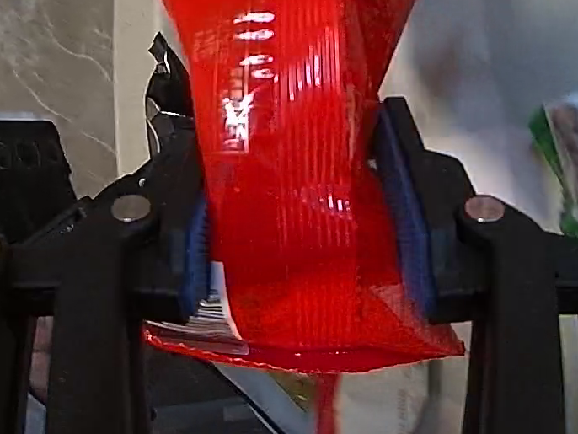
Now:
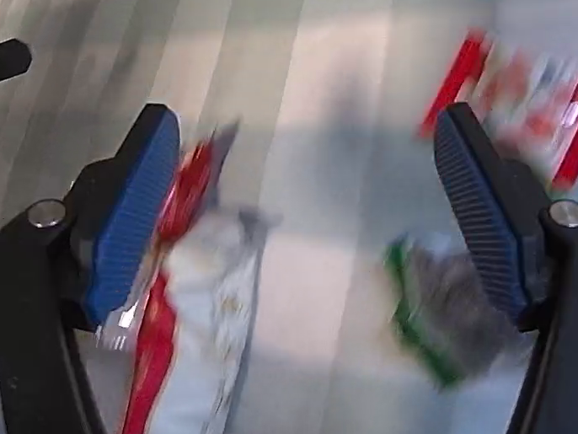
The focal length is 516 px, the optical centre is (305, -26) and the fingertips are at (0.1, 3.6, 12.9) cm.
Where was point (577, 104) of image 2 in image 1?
out of view
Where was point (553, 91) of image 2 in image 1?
out of view
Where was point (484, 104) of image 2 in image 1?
out of view
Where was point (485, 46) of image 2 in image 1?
out of view
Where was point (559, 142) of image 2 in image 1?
out of view
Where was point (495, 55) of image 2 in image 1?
out of view
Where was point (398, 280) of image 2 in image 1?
[555, 157]
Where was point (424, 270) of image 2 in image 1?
[576, 139]
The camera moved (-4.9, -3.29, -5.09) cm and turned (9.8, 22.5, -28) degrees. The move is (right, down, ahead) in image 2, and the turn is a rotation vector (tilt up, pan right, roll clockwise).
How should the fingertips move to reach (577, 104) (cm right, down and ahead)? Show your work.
Same point in image 1: out of view, so can't triangulate
Depth ~ 16.0 cm
Right of the camera ~ 9.6 cm
Down from the camera ~ 4.6 cm
Offset = (right, down, depth) - fingertips = (9.6, 4.6, 16.0) - (0.1, 3.6, 12.9) = (9.5, 1.0, 3.1) cm
Between the fingers? no
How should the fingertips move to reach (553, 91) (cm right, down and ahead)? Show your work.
Same point in image 1: out of view, so can't triangulate
Depth ~ 16.6 cm
Right of the camera ~ 8.8 cm
Down from the camera ~ 4.2 cm
Offset = (right, down, depth) - fingertips = (8.8, 4.2, 16.6) - (0.1, 3.6, 12.9) = (8.7, 0.6, 3.7) cm
Between the fingers? no
